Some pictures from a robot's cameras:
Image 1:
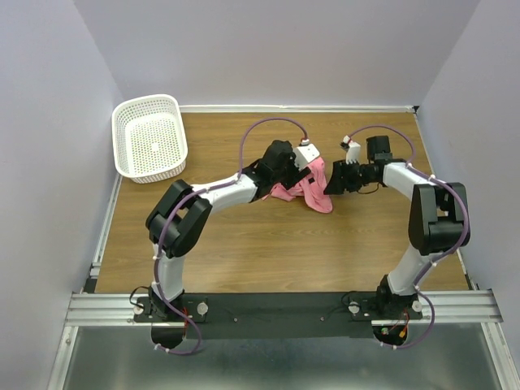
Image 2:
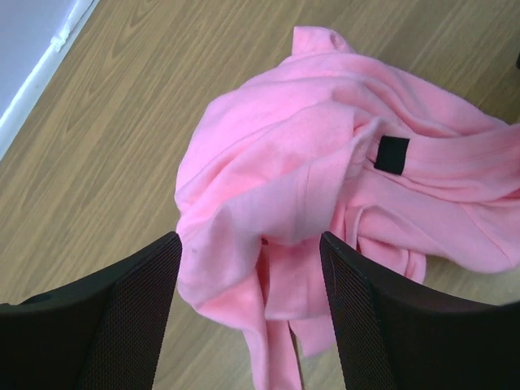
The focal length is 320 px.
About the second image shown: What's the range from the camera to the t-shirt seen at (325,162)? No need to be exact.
133 mm

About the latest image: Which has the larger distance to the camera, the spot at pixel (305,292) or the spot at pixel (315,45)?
the spot at pixel (315,45)

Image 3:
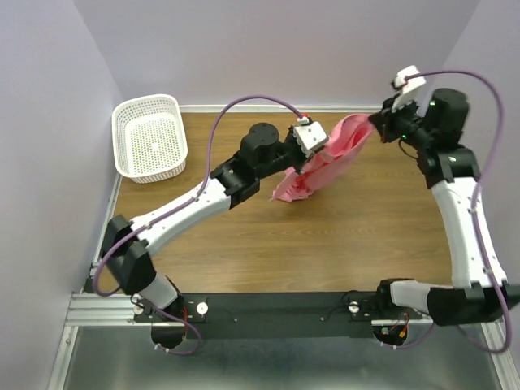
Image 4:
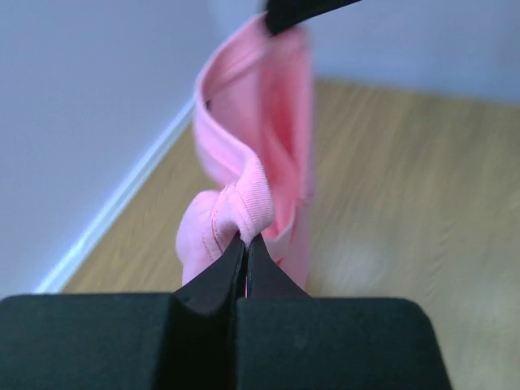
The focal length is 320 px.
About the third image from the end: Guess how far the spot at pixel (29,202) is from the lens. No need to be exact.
339 mm

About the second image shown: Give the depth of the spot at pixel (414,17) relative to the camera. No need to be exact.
223 mm

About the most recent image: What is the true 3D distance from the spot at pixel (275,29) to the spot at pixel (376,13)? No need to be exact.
450 mm

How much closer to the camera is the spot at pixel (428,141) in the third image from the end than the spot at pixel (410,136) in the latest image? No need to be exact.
356 mm

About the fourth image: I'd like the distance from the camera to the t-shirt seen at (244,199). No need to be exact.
136 mm

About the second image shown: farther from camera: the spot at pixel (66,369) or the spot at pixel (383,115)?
the spot at pixel (383,115)

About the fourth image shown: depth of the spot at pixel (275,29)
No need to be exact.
183 mm

